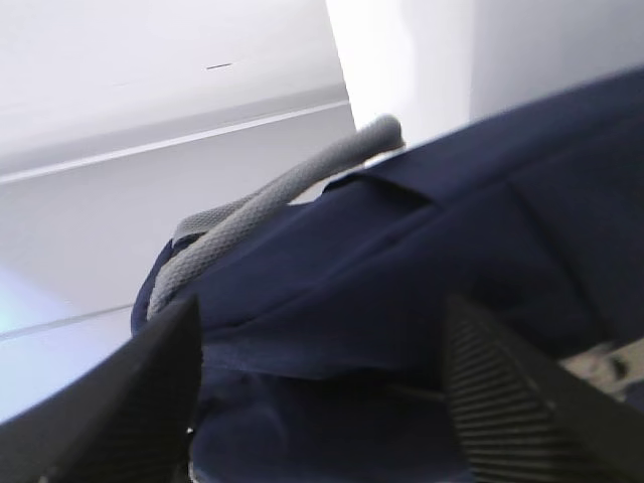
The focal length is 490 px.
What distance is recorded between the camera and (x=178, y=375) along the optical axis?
0.099 meters

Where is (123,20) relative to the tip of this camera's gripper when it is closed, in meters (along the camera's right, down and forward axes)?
(-0.293, -0.321, 0.607)

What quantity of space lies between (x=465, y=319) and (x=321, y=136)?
3.991 feet

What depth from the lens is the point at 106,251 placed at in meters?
1.237

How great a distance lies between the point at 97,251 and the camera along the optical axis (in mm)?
1236

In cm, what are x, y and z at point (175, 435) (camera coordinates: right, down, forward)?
(-3.0, 4.2, 9.9)

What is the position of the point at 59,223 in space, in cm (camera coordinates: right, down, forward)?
(-65.6, 0.3, 123.6)

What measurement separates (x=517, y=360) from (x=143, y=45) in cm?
85.4

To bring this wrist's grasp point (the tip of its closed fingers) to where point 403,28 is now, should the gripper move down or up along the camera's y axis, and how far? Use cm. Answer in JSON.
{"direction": "up", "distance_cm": 20.9}

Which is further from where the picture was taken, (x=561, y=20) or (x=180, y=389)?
(x=561, y=20)

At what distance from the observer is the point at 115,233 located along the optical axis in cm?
124.3

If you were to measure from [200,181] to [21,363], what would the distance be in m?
0.615

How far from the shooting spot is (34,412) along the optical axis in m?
0.072

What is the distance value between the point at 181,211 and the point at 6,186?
430mm

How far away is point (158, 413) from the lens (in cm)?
9.0

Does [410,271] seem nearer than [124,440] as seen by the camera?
No

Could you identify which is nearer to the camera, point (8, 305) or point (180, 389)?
point (180, 389)

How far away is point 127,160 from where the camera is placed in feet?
4.158

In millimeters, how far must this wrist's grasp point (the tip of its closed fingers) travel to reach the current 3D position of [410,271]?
28

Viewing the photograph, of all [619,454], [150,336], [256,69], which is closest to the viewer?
[619,454]

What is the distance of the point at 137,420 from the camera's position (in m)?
0.080

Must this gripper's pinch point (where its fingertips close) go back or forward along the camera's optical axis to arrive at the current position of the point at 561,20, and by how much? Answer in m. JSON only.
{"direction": "forward", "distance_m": 0.125}

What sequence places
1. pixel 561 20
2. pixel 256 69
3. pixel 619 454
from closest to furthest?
pixel 619 454 → pixel 561 20 → pixel 256 69

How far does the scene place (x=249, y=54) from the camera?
92.1 centimetres

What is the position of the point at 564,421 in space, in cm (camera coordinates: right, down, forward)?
(3.3, 2.7, 6.9)

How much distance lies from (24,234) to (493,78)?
4.078ft

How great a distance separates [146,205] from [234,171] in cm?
23.8
